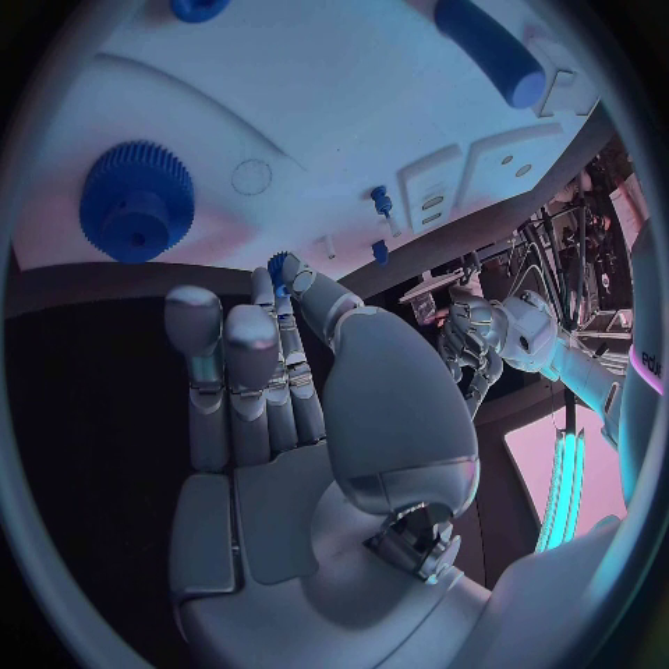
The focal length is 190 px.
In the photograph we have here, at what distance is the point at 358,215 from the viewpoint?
0.535 ft

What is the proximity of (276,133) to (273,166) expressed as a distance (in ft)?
0.068

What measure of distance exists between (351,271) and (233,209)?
24.3 cm

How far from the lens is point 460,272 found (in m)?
1.292

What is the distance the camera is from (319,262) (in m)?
0.239

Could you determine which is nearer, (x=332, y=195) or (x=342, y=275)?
(x=332, y=195)

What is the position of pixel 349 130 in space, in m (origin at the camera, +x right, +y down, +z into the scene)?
(0.010, -0.084, 0.075)

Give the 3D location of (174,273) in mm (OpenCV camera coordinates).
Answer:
(-138, -43, 131)

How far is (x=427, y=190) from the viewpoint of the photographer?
0.442ft

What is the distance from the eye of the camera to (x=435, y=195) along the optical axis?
145 millimetres

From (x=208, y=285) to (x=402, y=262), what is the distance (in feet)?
1.229

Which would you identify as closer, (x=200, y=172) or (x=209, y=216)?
(x=200, y=172)

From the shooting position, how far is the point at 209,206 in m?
0.089

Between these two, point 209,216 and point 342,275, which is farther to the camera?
point 342,275

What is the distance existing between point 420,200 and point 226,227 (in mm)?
167

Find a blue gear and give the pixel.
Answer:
(135, 198)

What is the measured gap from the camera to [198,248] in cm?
11.7

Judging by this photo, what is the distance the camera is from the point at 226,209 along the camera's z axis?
0.098 metres
